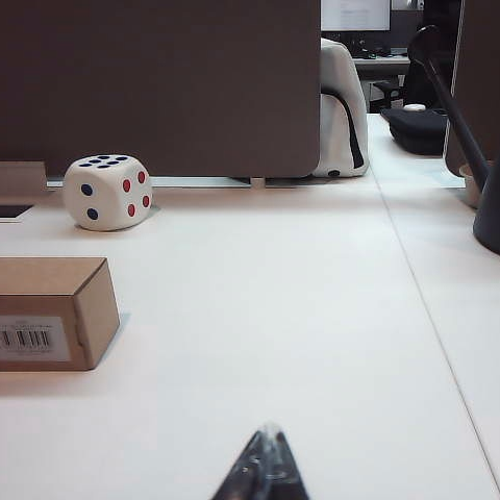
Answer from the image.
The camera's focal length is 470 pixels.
Question: How far does the hand have to reach forward to get level with the box at (44, 309), in mm?
Answer: 203 millimetres in the pointing direction.

Question: What lateral correction lines the TCP up with the box at (44, 309), in mm?
Answer: 189 millimetres to the left to line up with the box at (44, 309).

